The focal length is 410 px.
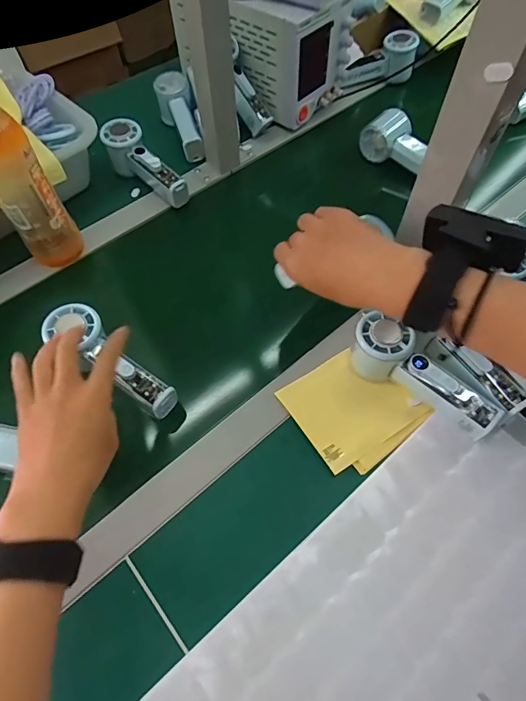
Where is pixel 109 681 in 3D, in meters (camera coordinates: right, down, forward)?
(-0.123, 0.264, 0.330)

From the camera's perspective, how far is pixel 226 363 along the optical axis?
1.143 meters

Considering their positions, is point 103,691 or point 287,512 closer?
point 103,691

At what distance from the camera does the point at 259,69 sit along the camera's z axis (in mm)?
621

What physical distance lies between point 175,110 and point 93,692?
705mm

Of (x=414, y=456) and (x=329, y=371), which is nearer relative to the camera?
(x=414, y=456)

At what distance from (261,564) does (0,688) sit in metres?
0.232

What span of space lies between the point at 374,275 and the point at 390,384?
0.155m

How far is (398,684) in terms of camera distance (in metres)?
0.307

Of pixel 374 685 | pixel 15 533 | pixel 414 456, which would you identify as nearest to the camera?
pixel 15 533

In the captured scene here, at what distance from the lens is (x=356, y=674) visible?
31.0 centimetres

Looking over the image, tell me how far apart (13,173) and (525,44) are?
447 millimetres

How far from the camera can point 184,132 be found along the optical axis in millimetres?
617

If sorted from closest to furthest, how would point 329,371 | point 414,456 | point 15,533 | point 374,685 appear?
point 15,533 < point 374,685 < point 414,456 < point 329,371

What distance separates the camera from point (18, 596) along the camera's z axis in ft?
0.849

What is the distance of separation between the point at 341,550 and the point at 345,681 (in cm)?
8.8

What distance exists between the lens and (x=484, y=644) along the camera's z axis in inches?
12.85

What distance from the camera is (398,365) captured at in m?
0.412

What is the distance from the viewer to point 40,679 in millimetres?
250

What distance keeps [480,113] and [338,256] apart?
0.134m

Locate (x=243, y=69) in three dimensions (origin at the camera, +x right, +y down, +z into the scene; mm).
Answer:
(-30, -429, 630)

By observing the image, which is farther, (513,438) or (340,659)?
(513,438)

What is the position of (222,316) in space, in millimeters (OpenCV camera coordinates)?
(-107, -90, 1087)
